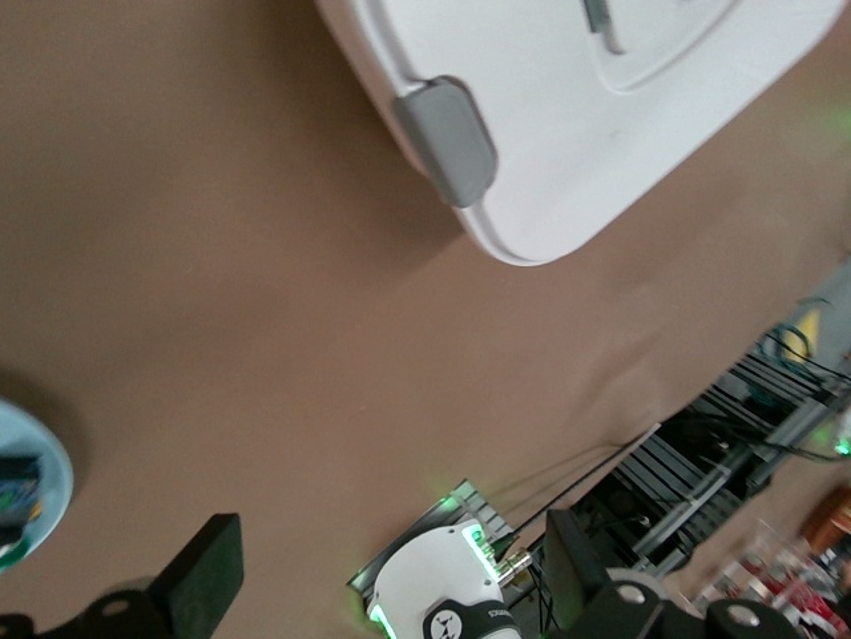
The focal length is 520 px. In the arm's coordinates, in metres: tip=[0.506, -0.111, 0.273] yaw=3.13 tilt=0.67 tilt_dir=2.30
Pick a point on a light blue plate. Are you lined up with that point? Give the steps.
Light blue plate: pixel (56, 481)
Where the gripper would land if it went straight down: (230, 231)
Error right in the picture ~ -0.164 m
Error up in the picture ~ -0.158 m
Picture right, in the arm's axes = (cos(yaw), sin(yaw)) = (cos(3.13), sin(3.13)) = (-1.000, 0.012)
Picture up, in the arm's axes = (-sin(yaw), cos(yaw)) = (-0.012, -1.000)
Move = error right * picture right + error up * picture up = -0.164 * (-1.000, 0.012) + (-0.158) * (-0.012, -1.000) = (0.166, 0.156) m
New position = tip + move = (0.506, -0.111) + (0.166, 0.156) = (0.672, 0.045) m
Length of the move = sqrt(0.166**2 + 0.156**2) = 0.228 m
Lined up (within 0.02 m)? 0.228 >= 0.02, so no
